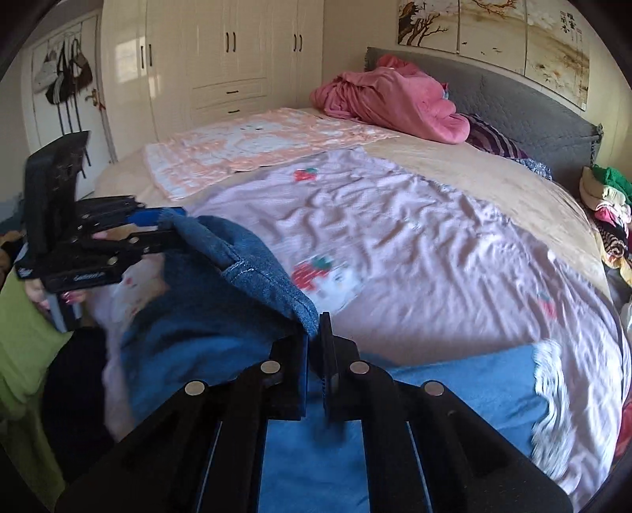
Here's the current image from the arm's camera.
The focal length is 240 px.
Input: Tell me how far into the scene the point at (193,229) sits, measured from the camera. Roughly is fine.
Output: 16cm
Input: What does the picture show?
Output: Black grippers handling blue jeans on a bed in a bedroom.
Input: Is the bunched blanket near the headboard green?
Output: No, it's pink.
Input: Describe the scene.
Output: A bedroom is seen past black gripper jaws, which are at a pair of blue jeans lying on a bed. The bed has a pale lilac sheet with strawberry prints, a pink and white patterned cloth and a bunched pink blanket by a grey headboard. White cabinets stand behind it, bags hang at the left, and a person in green holds another black gripper device.
Input: What depth would a depth sensor at the camera report for the lilac sheet located at (435,245)? Roughly is fine.
Output: 35cm
